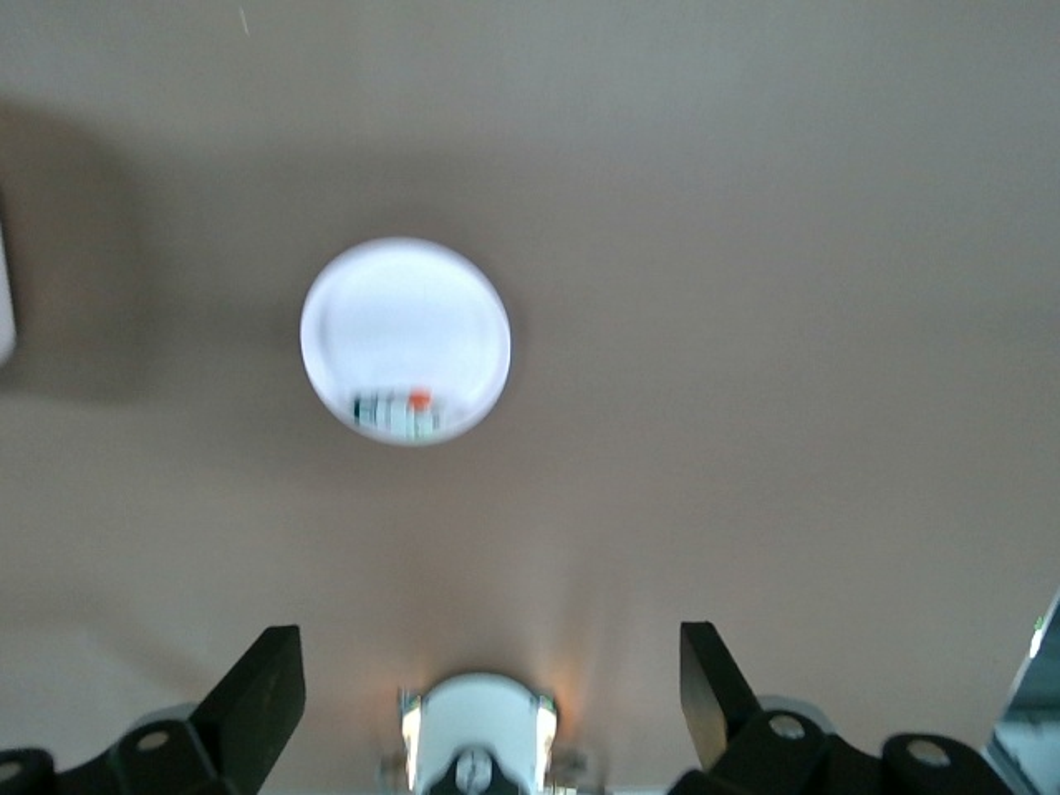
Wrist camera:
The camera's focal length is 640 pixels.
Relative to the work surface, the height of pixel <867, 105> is 0 millimeters.
